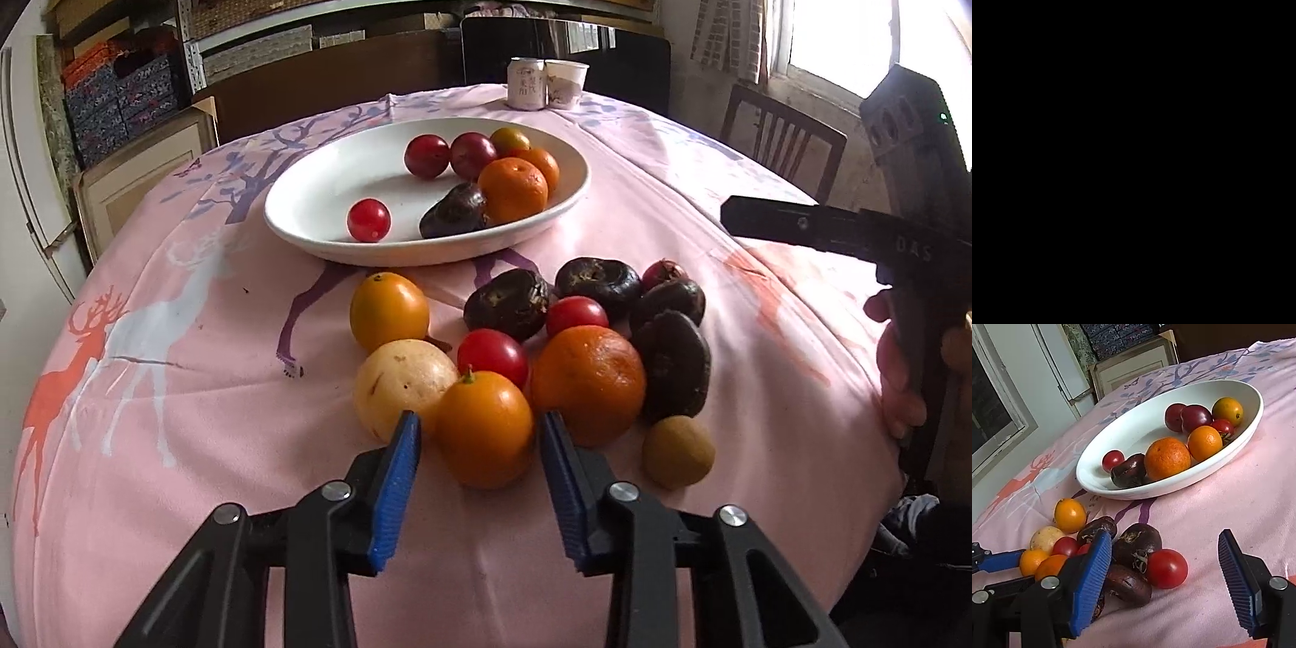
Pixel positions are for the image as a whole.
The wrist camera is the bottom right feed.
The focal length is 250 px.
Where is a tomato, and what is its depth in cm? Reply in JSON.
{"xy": [1166, 568], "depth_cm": 15.4}
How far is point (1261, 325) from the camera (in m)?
1.011
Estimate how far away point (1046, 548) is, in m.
0.222
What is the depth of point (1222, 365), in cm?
56.8
